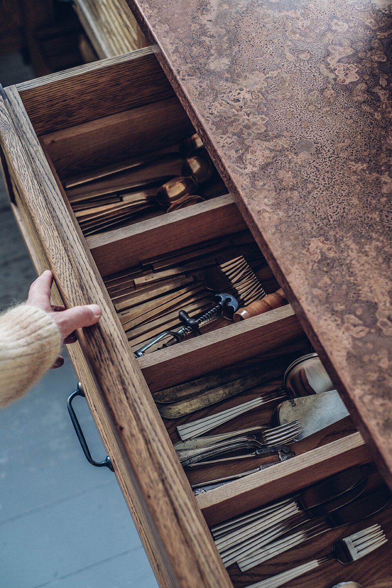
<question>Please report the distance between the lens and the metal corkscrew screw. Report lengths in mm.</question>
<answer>About 923mm.</answer>
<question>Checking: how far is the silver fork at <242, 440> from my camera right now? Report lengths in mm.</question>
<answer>Roughly 885mm.</answer>
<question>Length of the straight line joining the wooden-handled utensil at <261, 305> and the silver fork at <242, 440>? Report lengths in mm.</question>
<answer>Best guess: 177mm.</answer>
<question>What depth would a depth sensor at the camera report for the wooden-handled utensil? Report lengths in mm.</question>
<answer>Estimated at 907mm.</answer>
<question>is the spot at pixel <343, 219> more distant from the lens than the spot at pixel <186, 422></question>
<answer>No.</answer>
